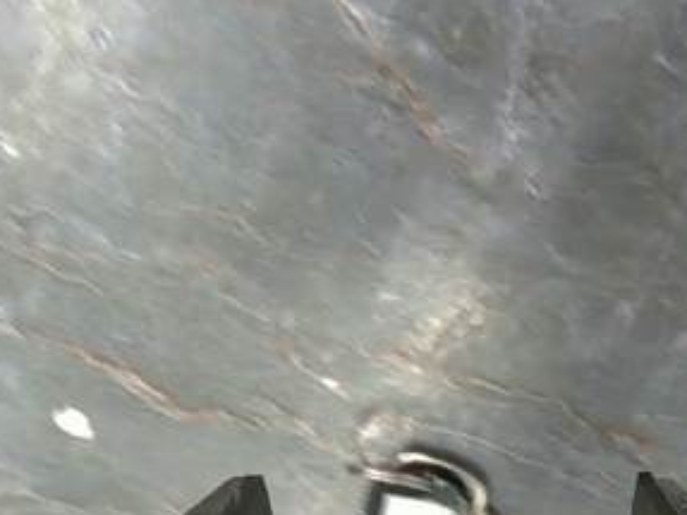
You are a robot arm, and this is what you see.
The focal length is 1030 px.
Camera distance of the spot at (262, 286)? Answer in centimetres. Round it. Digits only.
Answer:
19
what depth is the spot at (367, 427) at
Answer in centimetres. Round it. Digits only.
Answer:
20
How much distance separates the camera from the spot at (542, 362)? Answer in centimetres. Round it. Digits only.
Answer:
19
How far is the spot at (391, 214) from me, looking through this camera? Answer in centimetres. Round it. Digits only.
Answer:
19
